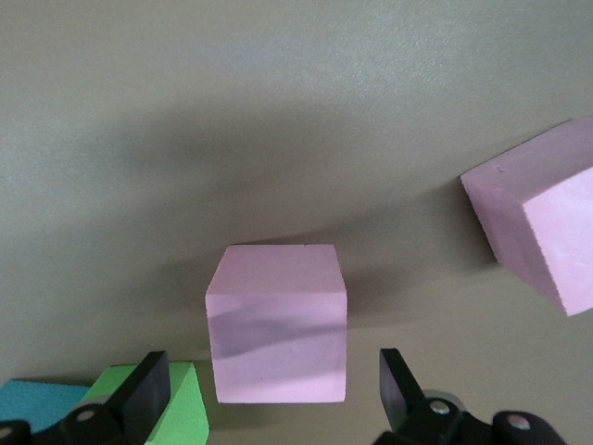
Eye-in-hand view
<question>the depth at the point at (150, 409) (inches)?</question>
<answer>5.1</answer>
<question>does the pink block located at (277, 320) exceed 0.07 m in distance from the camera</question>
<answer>Yes</answer>
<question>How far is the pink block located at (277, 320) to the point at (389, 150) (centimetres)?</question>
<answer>10.5</answer>
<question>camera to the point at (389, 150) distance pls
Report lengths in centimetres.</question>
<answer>19.1</answer>
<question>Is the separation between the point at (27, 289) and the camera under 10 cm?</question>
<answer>No</answer>
